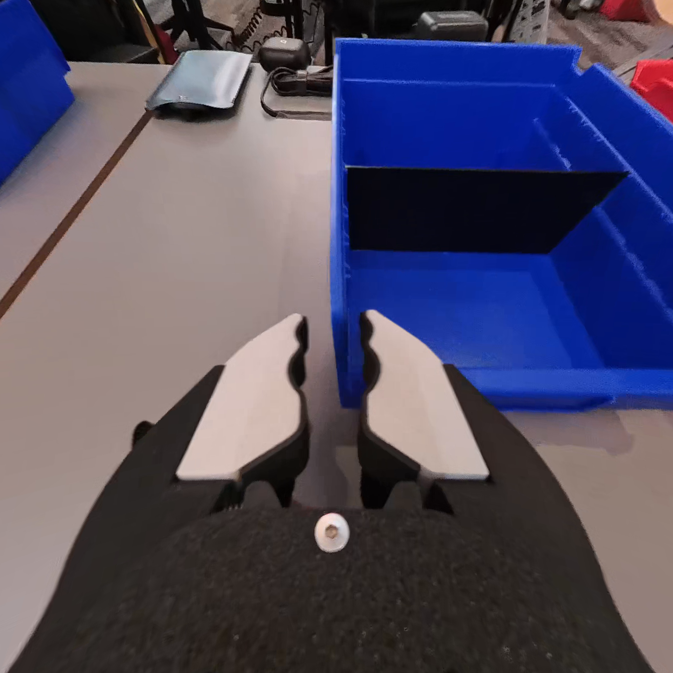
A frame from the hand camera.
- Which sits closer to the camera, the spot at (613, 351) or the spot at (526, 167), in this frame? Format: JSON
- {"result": "spot at (613, 351)"}
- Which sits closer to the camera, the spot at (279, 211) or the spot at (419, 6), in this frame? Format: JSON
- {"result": "spot at (279, 211)"}
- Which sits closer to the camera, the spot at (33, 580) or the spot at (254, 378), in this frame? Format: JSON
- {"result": "spot at (254, 378)"}
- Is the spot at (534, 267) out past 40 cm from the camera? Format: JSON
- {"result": false}
